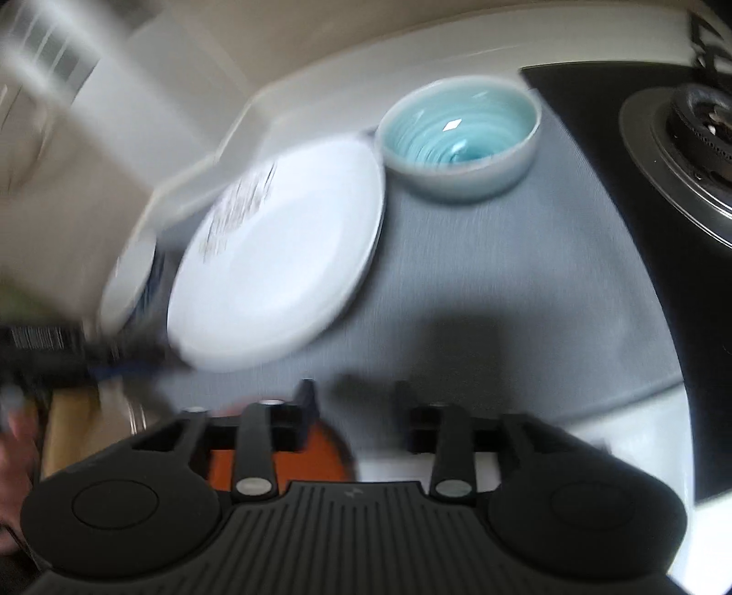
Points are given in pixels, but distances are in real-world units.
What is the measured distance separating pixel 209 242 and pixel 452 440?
12.42 inches

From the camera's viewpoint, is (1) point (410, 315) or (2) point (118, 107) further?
(2) point (118, 107)

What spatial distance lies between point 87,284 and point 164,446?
40.3 cm

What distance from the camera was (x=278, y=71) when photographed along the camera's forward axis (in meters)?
0.399

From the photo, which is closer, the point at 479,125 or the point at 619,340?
the point at 619,340

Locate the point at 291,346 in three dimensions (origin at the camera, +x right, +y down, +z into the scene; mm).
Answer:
(-41, 27, 222)

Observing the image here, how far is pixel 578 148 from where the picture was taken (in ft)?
0.657

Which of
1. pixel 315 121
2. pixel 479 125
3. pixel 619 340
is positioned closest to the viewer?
pixel 619 340

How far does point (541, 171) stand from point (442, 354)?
0.152m

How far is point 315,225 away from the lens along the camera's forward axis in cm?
27.4

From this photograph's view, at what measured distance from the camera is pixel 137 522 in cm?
3.9

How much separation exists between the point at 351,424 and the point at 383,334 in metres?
0.057

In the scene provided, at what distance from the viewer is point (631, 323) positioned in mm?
136

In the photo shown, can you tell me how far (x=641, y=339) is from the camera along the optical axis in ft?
0.426

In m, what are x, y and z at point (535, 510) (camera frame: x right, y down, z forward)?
(0.032, 0.036, 0.046)

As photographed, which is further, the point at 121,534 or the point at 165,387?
the point at 165,387

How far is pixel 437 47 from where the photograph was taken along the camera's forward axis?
33.5 centimetres

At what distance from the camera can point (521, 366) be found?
0.527ft

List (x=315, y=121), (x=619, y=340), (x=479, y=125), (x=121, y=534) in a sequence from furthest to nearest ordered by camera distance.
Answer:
(x=315, y=121) > (x=479, y=125) > (x=619, y=340) > (x=121, y=534)

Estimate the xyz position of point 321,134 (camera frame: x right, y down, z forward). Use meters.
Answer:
(-0.039, -0.203, 0.370)

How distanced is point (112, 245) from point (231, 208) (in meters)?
0.205

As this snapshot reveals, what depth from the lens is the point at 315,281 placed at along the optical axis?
0.242 meters

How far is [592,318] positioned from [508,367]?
0.055m
